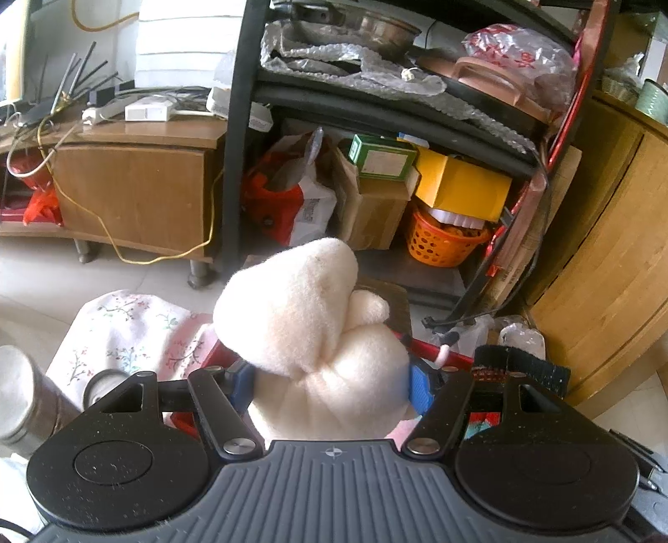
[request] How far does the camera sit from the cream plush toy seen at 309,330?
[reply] The cream plush toy seen at 309,330 sits 4.6 inches from the camera.
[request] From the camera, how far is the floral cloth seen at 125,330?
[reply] From the lens, the floral cloth seen at 125,330 is about 12.6 inches away.
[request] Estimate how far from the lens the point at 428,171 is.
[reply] The distance between the lens and the point at 428,171 is 23.6 inches.
